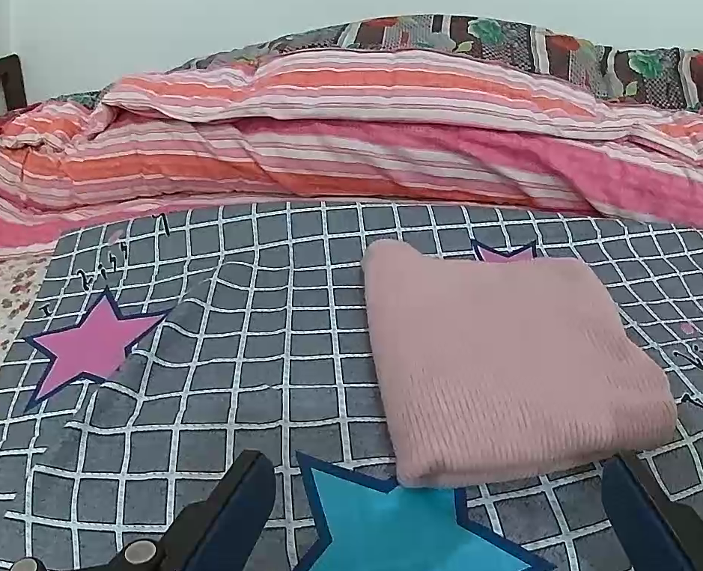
Input: How far is pixel 521,113 from me, looking through this camera (cm)? No need to be exact. Tell me briefly.
Output: Pixel 521,113 has a depth from the camera of 55 centimetres.
Input: Need the farther of pixel 139,292 and pixel 304,54 from the camera. Tell me briefly.
Output: Between pixel 304,54 and pixel 139,292, the one that lies farther from the camera is pixel 304,54.
Input: In this picture, how far from the camera is pixel 657,430 (cm)? No need to be exact. Tell me briefly.
Output: Pixel 657,430 sits 24 centimetres from the camera.
